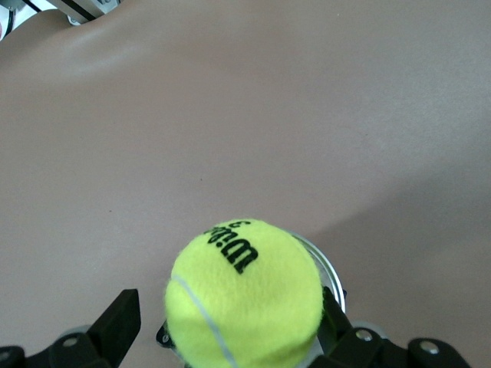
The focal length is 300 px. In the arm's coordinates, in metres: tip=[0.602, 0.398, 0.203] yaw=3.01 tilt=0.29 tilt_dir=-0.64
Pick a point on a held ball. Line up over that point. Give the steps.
Held ball: pixel (244, 294)
Spot straight below the gripper: (227, 293)
Error right in the image ~ 0.021 m
Error up in the image ~ 0.015 m
Image right, in the arm's axes = (cos(yaw), sin(yaw)) = (cos(3.01), sin(3.01)) = (-0.991, 0.131)
Image up, in the arm's axes = (-sin(yaw), cos(yaw)) = (-0.131, -0.991)
Move = error right * image right + error up * image up = 0.021 * (-0.991, 0.131) + 0.015 * (-0.131, -0.991) = (-0.023, -0.012) m
New position = tip + move = (0.602, 0.398) + (-0.023, -0.012) = (0.579, 0.386) m
Distance to move = sqrt((-0.023)**2 + (-0.012)**2) = 0.026 m
Lined up before moving (within 0.02 m)? 0.026 >= 0.02, so no
